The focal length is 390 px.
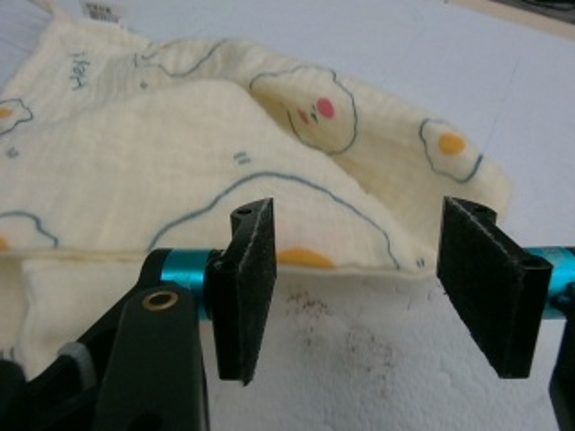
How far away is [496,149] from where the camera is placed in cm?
20.9

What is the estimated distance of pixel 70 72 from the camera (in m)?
0.240

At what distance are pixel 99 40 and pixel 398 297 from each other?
0.800 ft

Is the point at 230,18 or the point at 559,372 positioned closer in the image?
the point at 559,372

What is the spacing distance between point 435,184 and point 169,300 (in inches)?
5.03

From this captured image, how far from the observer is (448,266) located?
0.093 metres

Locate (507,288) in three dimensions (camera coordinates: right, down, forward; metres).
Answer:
(0.041, 0.014, 0.070)

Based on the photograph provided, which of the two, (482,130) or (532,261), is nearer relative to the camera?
(532,261)

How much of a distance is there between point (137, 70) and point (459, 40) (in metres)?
0.222

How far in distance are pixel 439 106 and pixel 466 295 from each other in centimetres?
17.6

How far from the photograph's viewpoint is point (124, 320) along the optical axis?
0.065 m

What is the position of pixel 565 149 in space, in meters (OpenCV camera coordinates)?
(0.158, -0.037, 0.209)

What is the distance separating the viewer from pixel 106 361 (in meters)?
0.066

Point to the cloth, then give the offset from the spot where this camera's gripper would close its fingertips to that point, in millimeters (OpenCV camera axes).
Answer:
(207, 153), offset (-52, -34, 63)

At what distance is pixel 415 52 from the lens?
265 mm

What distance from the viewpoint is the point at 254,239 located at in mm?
84

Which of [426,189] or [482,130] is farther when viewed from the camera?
[482,130]

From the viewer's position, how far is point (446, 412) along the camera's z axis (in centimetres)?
13.2
